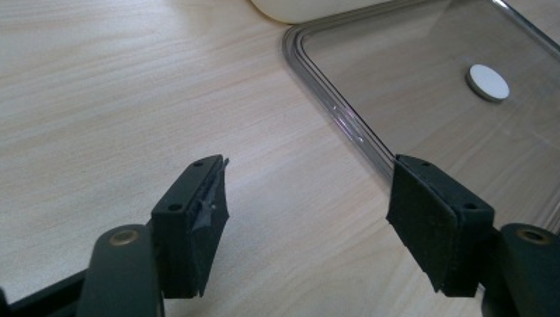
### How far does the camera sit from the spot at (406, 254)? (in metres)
0.152

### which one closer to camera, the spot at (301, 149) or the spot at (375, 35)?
spot at (301, 149)

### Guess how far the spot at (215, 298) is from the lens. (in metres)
0.119

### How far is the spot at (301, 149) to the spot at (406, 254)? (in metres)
0.075

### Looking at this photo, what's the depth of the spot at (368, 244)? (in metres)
0.149

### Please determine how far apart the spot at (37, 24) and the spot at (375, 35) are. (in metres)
0.217

